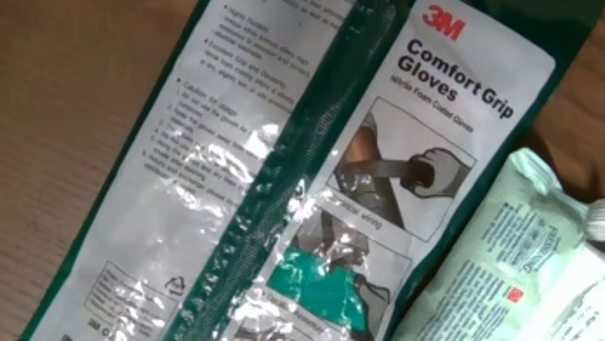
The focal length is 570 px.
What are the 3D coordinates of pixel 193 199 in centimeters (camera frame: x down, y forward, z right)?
(1.1, 22.3, -4.4)

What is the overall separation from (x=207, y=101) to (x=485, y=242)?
0.394ft

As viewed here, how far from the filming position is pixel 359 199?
0.218 metres

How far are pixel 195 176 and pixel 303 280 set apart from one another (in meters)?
0.059

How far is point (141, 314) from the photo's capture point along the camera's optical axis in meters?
0.227

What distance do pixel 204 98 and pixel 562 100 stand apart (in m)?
0.144

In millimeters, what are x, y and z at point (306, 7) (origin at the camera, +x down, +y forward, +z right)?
(-62, 215, 1)

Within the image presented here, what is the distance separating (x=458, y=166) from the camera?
0.222m

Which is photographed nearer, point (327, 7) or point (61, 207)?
point (327, 7)

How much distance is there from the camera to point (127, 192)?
22.5 centimetres

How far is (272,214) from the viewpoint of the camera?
0.725 feet

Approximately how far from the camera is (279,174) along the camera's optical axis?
0.219 metres

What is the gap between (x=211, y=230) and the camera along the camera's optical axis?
22.3 cm

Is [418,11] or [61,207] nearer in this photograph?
[418,11]

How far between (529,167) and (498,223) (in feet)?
0.082

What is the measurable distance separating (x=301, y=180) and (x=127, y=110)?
7.9 cm

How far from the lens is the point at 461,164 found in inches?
8.76

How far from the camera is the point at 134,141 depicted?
0.224 meters

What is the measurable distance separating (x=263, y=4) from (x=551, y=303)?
158mm

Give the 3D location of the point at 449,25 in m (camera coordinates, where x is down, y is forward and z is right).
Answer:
(-0.055, 0.217, 0.055)
